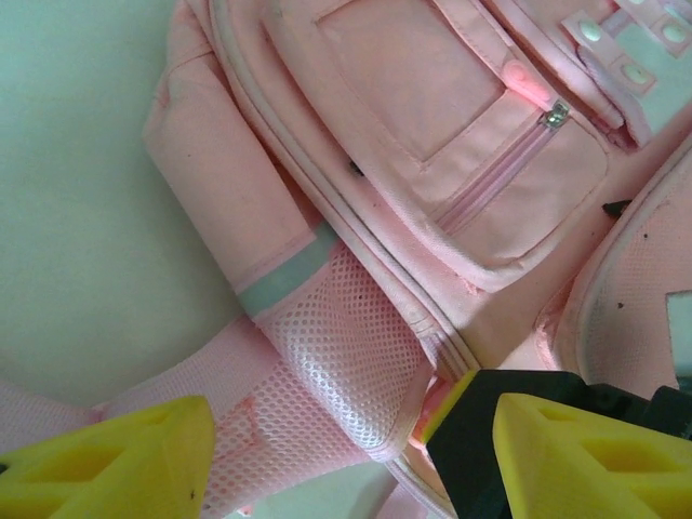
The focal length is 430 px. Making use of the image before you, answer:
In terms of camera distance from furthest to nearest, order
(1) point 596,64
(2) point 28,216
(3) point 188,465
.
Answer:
(1) point 596,64
(2) point 28,216
(3) point 188,465

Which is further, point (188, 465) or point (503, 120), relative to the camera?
point (503, 120)

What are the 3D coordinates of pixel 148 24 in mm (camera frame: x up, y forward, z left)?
(106, 190, 89)

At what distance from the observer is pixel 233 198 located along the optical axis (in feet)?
0.52

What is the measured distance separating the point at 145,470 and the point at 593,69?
256mm

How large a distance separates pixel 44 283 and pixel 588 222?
0.23m

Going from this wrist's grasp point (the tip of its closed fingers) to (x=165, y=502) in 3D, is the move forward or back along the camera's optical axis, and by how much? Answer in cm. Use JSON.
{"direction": "back", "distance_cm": 2.1}

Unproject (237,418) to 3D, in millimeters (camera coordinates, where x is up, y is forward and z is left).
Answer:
(-61, 160, 41)

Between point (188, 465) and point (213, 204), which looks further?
point (213, 204)

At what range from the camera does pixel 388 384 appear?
0.17 metres

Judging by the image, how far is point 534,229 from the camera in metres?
0.18

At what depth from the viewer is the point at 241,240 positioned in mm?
157

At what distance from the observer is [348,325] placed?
169mm

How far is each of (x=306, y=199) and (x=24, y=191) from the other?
4.13 inches

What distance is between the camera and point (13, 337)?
0.489ft

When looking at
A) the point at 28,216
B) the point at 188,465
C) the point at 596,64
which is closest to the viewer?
the point at 188,465

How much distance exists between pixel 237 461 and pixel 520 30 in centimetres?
24.2

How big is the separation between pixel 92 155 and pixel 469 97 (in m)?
0.17

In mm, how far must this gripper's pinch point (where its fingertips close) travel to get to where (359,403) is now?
73

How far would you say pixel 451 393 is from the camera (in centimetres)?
16.1

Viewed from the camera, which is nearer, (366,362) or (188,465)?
(188,465)

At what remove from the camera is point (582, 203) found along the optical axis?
0.20 metres

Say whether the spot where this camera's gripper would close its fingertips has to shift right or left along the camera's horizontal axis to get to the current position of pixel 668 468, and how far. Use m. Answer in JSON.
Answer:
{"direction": "right", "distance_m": 0.046}

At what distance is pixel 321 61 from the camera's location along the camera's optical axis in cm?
17.2

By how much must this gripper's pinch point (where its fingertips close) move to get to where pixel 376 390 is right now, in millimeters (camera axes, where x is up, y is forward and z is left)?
(-18, 76, -10)

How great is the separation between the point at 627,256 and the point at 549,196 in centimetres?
4.5

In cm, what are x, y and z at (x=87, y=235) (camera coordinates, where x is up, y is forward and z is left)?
(0.9, 16.5, 10.2)
